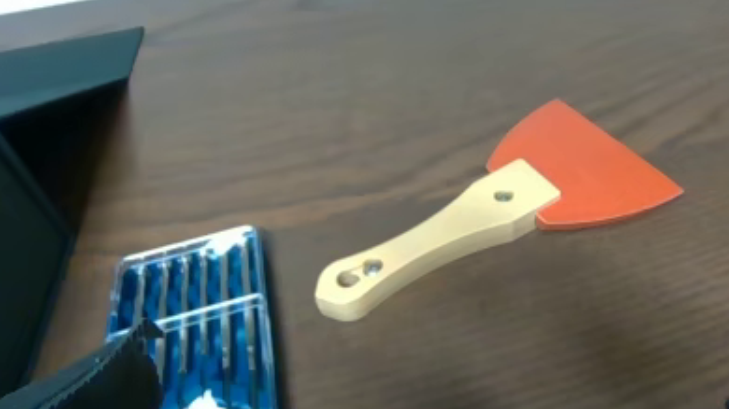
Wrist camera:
Tell me whether the blue drill-bit packet at column 204, row 365 is left or right of the end effector.
(A) right
(B) left
-> (B)
Tell me whether the orange scraper at column 492, row 213 is left or right of the end effector.
(A) left
(B) right
-> (B)
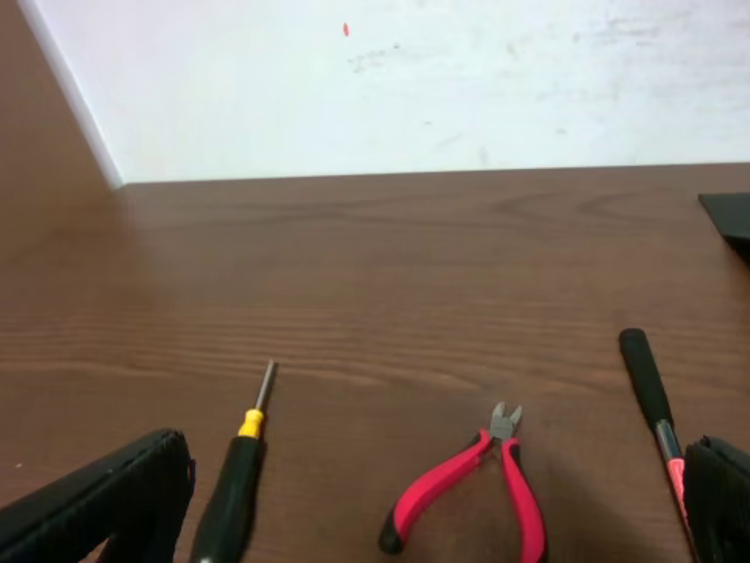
Tell me whether the screwdriver at column 241, row 468 is left or right of the end effector.
(A) left
(B) right
-> (A)
Tell me whether the red pliers at column 474, row 480 is left or right of the end effector.
(A) right
(B) left
-> (A)
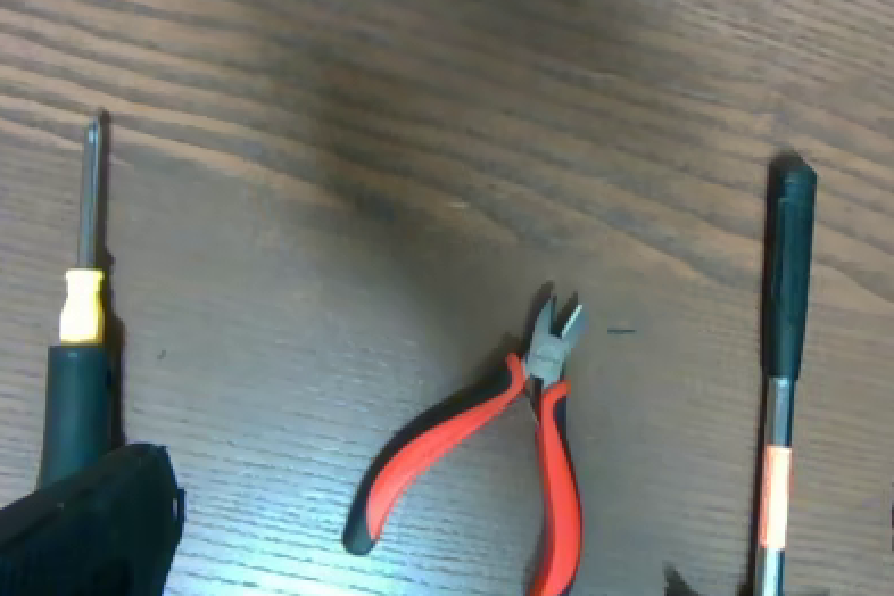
Tell me whether the hammer at column 781, row 387 is left or right of the end effector.
(A) left
(B) right
-> (B)
Tell me whether the yellow-and-black screwdriver at column 78, row 333 is left or right of the end effector.
(A) left
(B) right
-> (A)
